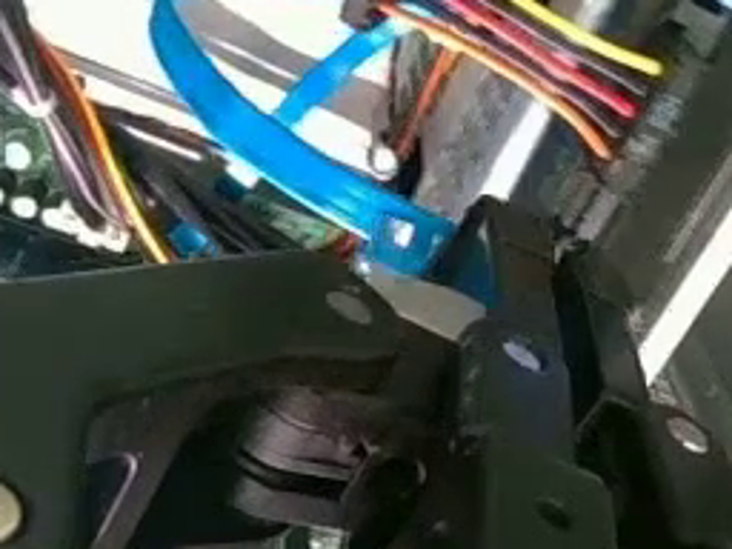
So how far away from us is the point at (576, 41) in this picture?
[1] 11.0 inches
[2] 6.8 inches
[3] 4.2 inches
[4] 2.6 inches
2
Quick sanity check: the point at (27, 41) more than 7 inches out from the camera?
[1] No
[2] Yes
2
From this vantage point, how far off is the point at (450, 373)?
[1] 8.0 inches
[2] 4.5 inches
2
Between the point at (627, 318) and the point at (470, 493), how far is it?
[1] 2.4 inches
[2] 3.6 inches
1
